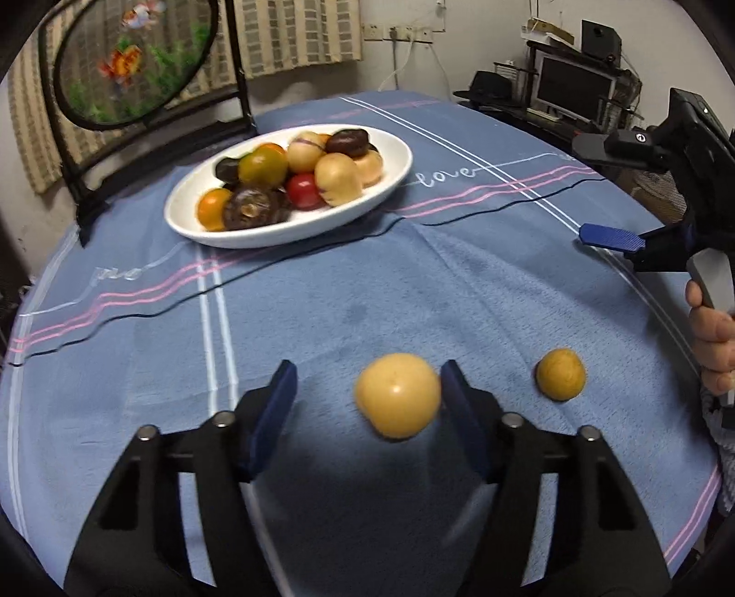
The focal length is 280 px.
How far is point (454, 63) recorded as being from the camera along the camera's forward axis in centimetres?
98.3

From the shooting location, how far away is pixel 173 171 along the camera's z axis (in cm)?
36.3

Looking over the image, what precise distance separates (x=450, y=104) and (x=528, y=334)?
544 mm

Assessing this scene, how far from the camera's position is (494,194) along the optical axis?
243 millimetres

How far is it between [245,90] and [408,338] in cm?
45.2

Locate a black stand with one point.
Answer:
(64,145)

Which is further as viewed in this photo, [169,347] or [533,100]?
[533,100]

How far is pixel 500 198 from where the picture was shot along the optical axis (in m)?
0.239

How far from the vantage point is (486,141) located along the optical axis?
1.102 feet

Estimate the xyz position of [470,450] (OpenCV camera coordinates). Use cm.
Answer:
(3.3, 5.1, 7.5)

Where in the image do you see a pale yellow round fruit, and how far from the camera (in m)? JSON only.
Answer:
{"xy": [398, 394], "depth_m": 0.101}

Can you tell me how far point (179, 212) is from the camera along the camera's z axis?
225 millimetres

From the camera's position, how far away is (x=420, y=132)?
0.352 metres

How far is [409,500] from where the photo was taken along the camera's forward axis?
0.095 m

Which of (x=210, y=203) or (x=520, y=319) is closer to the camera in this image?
(x=520, y=319)

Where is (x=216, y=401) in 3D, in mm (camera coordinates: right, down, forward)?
(-82, 60, 129)

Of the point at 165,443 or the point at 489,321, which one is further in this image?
the point at 489,321

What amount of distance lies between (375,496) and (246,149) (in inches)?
15.26

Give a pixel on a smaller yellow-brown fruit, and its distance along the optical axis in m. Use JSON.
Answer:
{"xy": [560, 374], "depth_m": 0.109}

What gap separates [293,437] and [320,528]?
47 mm

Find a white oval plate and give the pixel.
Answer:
(394, 177)
